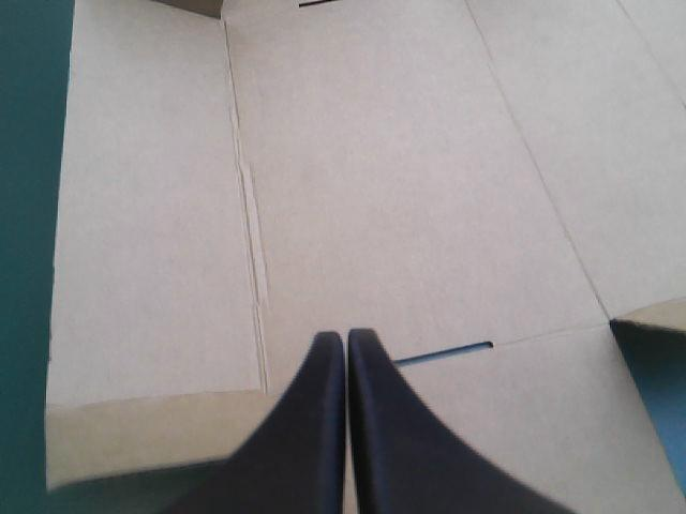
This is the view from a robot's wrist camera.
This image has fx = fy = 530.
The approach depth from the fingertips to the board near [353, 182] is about 20cm.
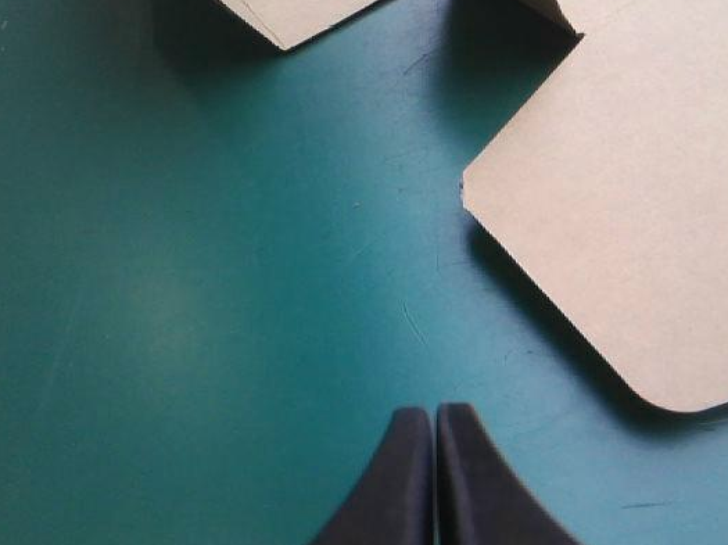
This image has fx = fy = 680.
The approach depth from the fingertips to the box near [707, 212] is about 15cm.
